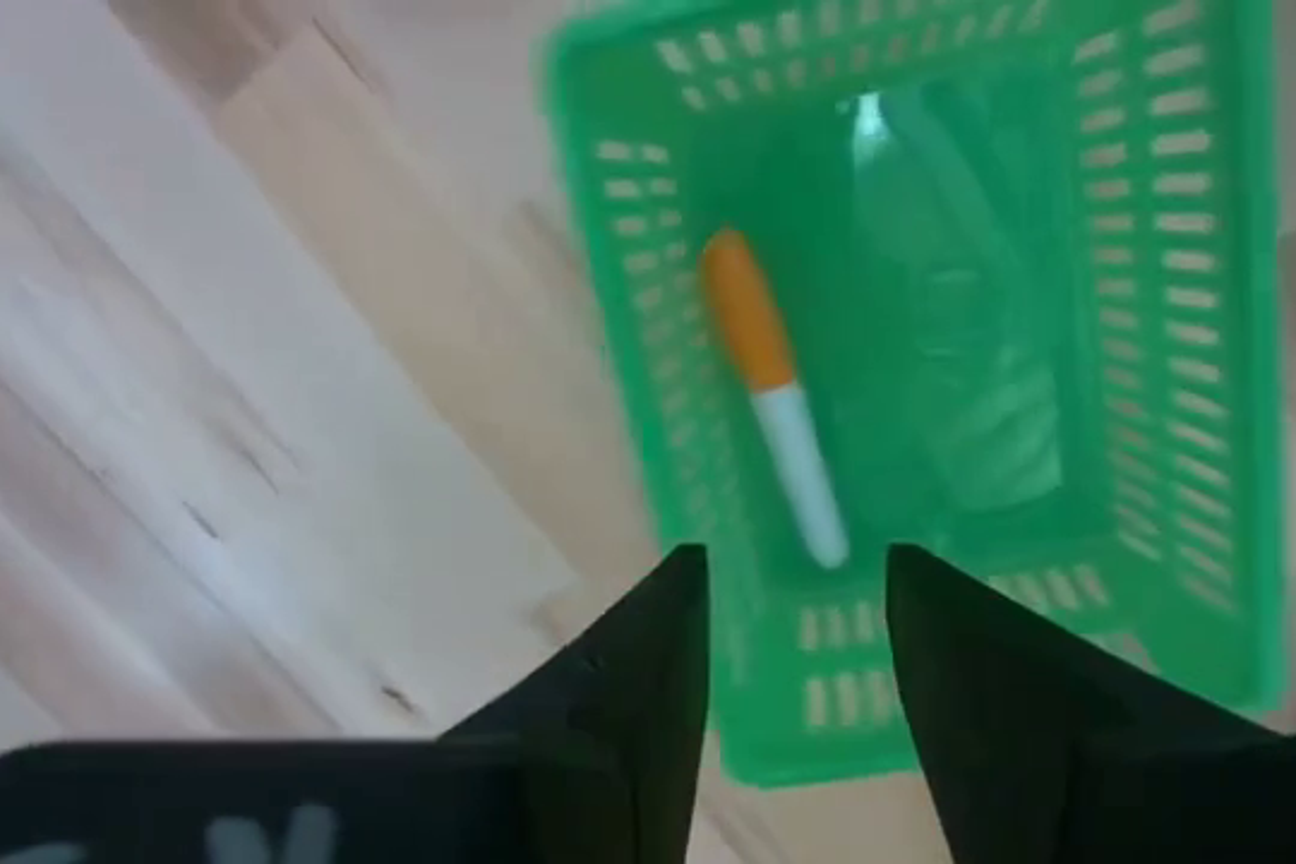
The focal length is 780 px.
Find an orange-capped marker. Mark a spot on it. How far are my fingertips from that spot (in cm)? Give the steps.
Where the fingertips would meet: pixel (797, 568), depth ~ 10.9 cm
Orange-capped marker: pixel (745, 310), depth ~ 18.0 cm
Forward = object depth - fingertip depth = 18.0 - 10.9 = 7.1 cm
Right of the fingertips ~ -0.5 cm
Down from the fingertips ~ -4.7 cm
Distance = sqrt(forward**2 + right**2 + down**2) = sqrt(7.1**2 + (-0.5)**2 + (-4.7)**2) = 8.5 cm
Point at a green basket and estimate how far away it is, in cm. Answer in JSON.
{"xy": [985, 164], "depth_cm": 17.7}
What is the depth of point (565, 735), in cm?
5.8
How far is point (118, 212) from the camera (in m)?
0.198
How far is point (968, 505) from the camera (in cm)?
20.0
